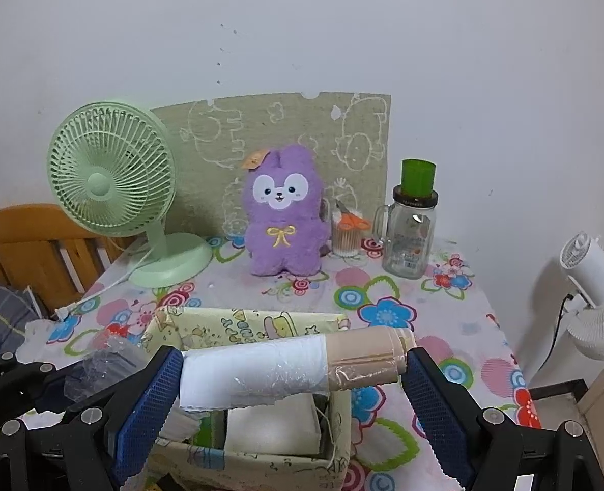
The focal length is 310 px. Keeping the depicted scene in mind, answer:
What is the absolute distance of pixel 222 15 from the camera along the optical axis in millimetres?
434

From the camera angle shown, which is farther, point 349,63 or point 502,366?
point 349,63

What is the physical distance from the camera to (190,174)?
1.949ft

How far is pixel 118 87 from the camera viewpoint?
0.502m

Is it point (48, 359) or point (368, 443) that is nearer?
point (368, 443)

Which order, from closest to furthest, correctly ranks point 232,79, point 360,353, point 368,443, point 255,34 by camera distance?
point 360,353
point 368,443
point 255,34
point 232,79

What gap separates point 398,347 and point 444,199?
0.541m

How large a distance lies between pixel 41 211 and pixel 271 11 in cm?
72.6

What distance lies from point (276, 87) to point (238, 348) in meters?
0.503

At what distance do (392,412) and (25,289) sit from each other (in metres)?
1.128

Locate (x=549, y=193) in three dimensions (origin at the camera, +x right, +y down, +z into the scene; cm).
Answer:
(55.0, -12.5, 52.8)

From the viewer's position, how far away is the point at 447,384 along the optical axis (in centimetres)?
8.2

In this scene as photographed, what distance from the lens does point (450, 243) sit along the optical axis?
0.595 metres

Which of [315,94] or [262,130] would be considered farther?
[262,130]

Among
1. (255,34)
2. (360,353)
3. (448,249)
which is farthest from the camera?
(448,249)

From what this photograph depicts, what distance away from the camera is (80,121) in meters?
0.323

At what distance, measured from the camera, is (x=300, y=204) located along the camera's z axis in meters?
0.500

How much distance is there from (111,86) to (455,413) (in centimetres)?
71.9

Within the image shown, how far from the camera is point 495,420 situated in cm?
6.2

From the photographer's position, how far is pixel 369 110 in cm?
51.0

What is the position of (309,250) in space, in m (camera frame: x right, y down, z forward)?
(0.011, 0.009, 0.504)

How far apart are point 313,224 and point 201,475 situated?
394mm

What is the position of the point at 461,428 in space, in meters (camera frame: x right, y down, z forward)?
(0.042, 0.046, 0.063)
